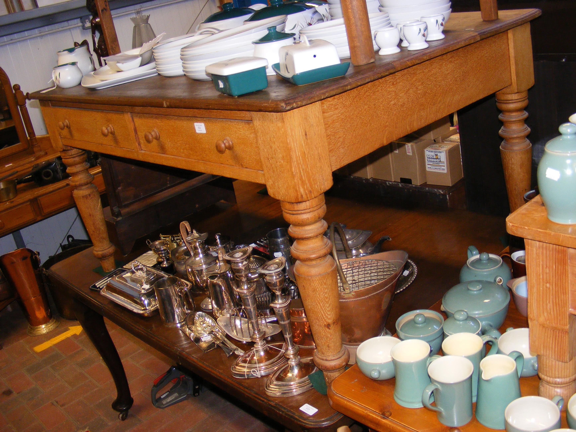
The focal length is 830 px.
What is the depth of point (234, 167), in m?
1.960
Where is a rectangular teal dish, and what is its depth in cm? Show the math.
Location: (315, 73)
Edge pixels: (277, 74), (347, 70)
Apparent size = sqrt((347 - 277)^2 + (74 - 70)^2) = 70 px
Real size ≈ 15.6 cm
Distance from the camera = focal length * real size / apparent size = 830 * 15.6 / 70 = 185.0 cm
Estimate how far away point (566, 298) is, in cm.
163.5
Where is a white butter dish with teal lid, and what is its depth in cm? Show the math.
Location: (239, 75)
Edge pixels: (207, 73), (265, 73)
Apparent size = 265 - 207 = 58 px
Real size ≈ 13.2 cm
Distance from the camera = focal length * real size / apparent size = 830 * 13.2 / 58 = 188.9 cm
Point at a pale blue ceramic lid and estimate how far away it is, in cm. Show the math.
Location: (476, 298)
Edge pixels: (441, 299), (509, 296)
Apparent size = sqrt((509 - 441)^2 + (299 - 296)^2) = 68 px
Real size ≈ 16.4 cm
Distance from the camera = focal length * real size / apparent size = 830 * 16.4 / 68 = 200.2 cm
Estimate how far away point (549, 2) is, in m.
2.634
